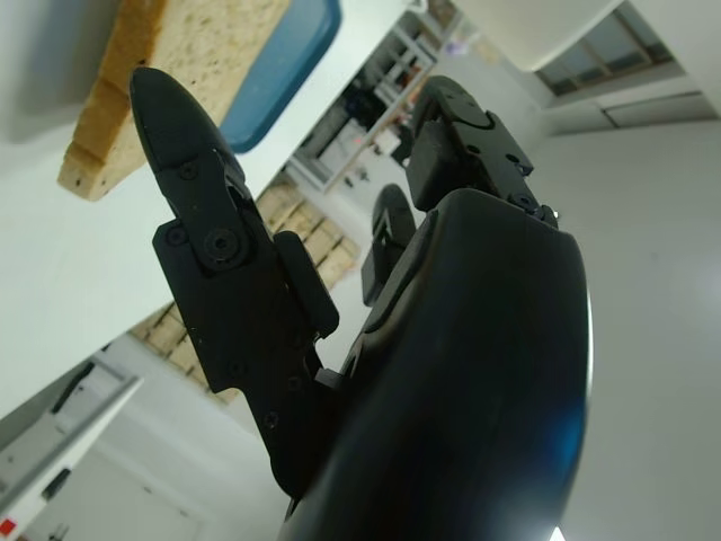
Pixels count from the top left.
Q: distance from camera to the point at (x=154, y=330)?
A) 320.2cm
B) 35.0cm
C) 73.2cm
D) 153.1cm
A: A)
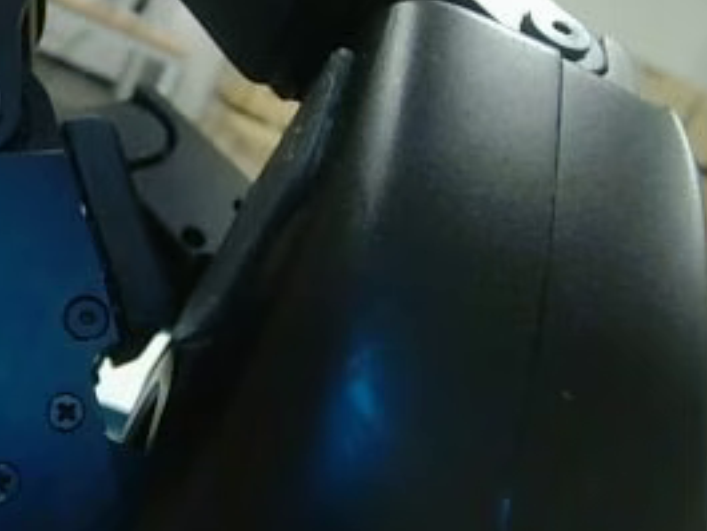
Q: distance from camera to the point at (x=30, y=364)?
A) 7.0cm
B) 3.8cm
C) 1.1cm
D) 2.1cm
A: A)
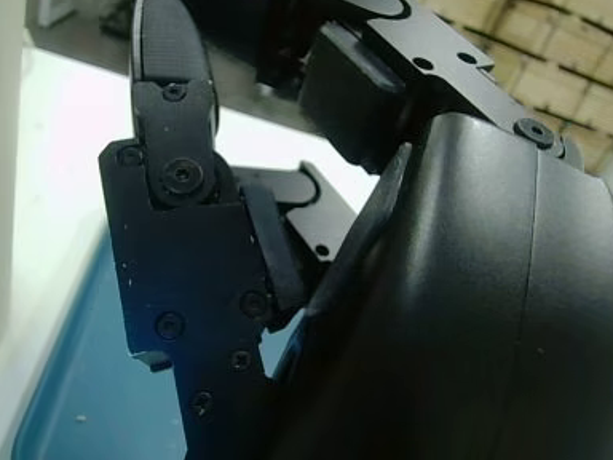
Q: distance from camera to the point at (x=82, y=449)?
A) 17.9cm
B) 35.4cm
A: A)
